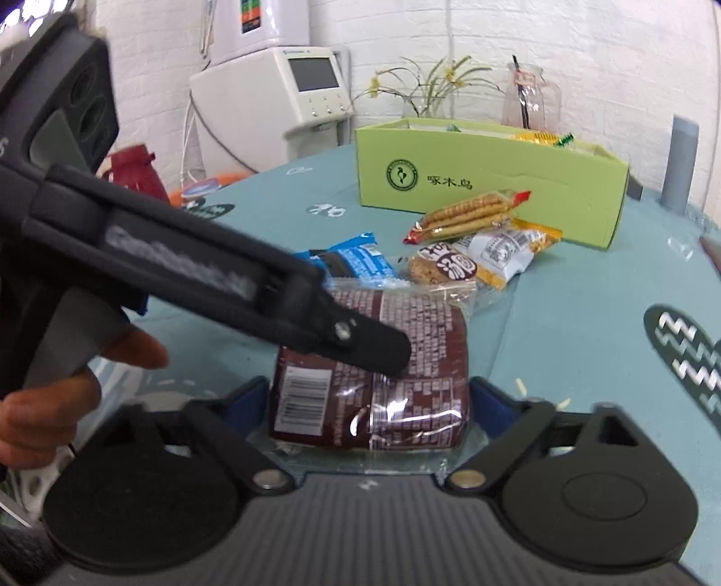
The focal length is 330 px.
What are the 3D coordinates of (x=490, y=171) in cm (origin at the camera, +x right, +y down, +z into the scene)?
(11.6, -12.3, 29.6)

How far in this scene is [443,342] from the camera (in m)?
0.127

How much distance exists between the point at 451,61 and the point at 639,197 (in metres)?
0.532

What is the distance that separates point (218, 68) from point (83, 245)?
982 millimetres

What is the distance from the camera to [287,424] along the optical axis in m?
0.113

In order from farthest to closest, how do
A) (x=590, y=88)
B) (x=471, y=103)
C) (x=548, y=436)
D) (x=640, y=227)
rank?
(x=471, y=103), (x=590, y=88), (x=640, y=227), (x=548, y=436)

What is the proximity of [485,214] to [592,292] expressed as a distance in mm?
107

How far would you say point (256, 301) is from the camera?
2.71 inches

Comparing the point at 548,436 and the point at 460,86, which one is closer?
the point at 548,436

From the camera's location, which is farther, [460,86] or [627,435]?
[460,86]

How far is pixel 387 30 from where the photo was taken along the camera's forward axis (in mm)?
677

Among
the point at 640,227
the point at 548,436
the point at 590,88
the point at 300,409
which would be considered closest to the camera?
the point at 548,436

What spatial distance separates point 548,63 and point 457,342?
776 mm

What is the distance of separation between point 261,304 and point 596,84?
0.830 metres

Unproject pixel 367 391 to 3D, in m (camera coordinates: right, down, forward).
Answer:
(-0.001, 0.033, 0.118)

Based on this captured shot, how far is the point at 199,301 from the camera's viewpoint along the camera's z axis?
0.063m

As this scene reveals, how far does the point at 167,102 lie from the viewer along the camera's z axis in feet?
2.684

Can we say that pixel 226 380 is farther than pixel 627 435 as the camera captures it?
Yes

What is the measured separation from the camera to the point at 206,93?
2.558 feet

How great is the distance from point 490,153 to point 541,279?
0.132m

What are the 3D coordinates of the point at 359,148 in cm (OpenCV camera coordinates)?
(-1.1, -16.3, 34.3)

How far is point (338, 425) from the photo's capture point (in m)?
0.112

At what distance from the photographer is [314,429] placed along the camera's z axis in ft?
0.367
